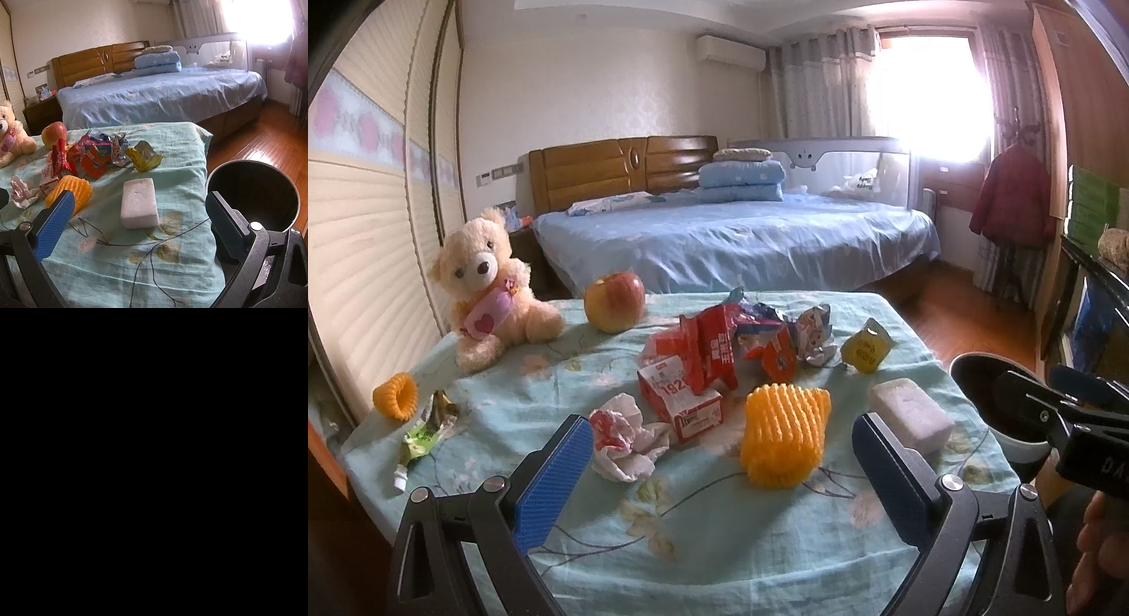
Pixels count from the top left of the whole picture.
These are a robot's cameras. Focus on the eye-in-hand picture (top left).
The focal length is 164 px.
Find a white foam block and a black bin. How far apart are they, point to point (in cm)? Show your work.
White foam block: pixel (139, 206), depth ~ 21.1 cm
Black bin: pixel (252, 196), depth ~ 30.7 cm
Difference in the image plane ~ 27.4 cm
Depth difference = 30.7 - 21.1 = 9.6 cm
Total distance = sqrt(difference in the image plane**2 + depth difference**2) = sqrt(27.4**2 + 9.6**2) = 29.0 cm
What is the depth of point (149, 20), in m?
2.53
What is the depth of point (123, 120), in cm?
68.4
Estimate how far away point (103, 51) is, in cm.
235.7
